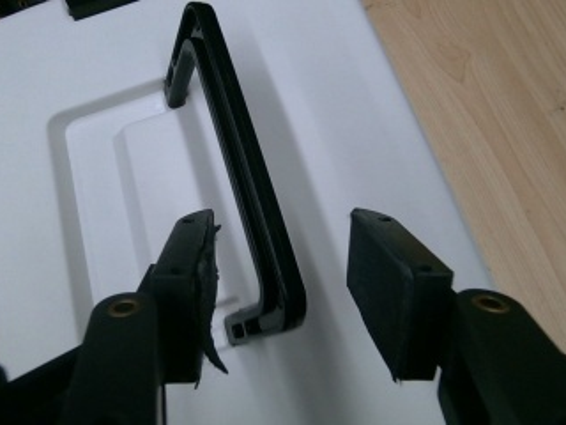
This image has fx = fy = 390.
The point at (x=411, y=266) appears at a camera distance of 74 millimetres.
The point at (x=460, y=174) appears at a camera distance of 291 millimetres.
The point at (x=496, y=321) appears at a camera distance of 66 millimetres.
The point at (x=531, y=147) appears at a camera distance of 294 millimetres.
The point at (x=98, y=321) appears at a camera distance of 61 millimetres.
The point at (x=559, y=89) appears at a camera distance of 304 millimetres.
